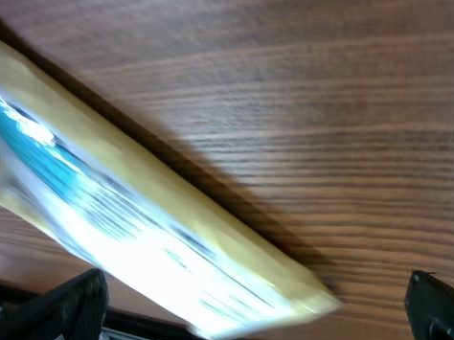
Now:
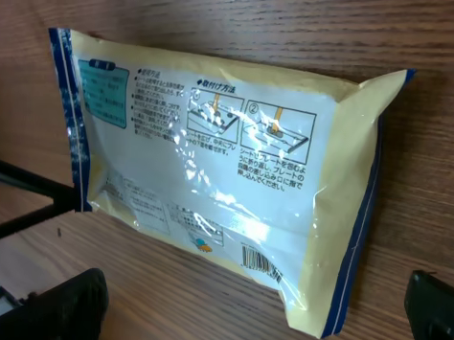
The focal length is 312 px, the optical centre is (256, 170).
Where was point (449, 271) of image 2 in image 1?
[192, 59]
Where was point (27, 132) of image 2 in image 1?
out of view
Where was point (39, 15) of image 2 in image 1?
out of view
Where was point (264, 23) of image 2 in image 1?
out of view
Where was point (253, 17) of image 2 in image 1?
out of view
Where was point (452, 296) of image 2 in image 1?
on the gripper
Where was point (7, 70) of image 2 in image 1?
out of view
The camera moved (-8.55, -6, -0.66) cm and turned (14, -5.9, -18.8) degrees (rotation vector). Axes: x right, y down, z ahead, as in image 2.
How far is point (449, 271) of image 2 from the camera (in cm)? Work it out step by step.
Match in image 1: (192, 59)
Lens distortion: small
With the camera's turn undone = (192, 59) rotated by (-14, 5.9, 18.8) degrees = (252, 131)
Shift in x = 252 − 449 = -197 px
Pixels from centre = 252 − 256 = -4 px
Depth = (focal length × move right − pixels from centre × move ahead) / shift = (312 × (-8.55) − (-4) × (-0.66)) / (-197) = (-2667.6 − 2.64) / (-197) = -2670.24 / (-197) = 13.6 cm
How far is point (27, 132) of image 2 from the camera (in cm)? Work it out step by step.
Match in image 1: out of view, so can't triangulate
Estimated depth ≈ 32.3 cm
